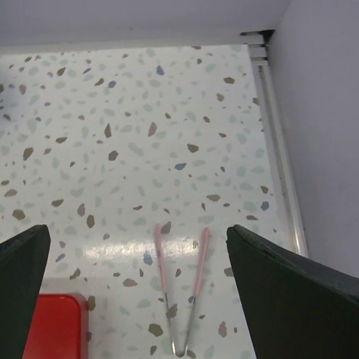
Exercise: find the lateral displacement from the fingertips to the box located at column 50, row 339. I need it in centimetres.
Should be 10.4 centimetres left.
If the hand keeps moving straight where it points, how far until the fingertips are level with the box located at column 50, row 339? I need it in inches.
That'd be 0.7 inches.
